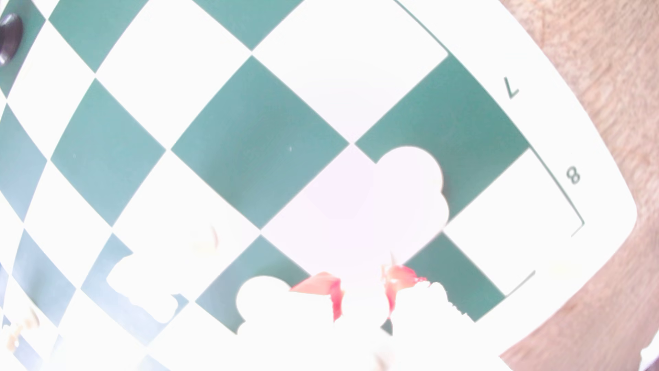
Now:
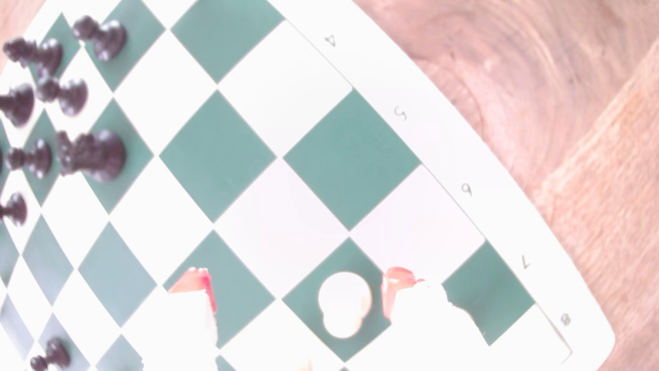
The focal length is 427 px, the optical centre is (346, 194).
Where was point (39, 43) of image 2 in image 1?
out of view
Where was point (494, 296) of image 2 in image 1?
[473, 134]
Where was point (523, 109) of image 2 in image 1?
out of view
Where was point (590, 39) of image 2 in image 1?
out of view
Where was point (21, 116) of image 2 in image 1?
out of view
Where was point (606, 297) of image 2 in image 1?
[624, 153]
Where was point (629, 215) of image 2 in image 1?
[641, 54]
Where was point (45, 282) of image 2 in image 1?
out of view
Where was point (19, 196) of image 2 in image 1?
out of view
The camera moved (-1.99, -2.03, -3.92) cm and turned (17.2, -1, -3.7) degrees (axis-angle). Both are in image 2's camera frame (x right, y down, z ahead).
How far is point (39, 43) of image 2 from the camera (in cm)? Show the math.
Same point in image 1: out of view, so can't triangulate
Estimated depth ≈ 16.1 cm
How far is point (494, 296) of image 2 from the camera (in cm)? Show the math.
Same point in image 1: (473, 134)
Lens distortion: too large to triangulate
Estimated depth ≈ 15.7 cm
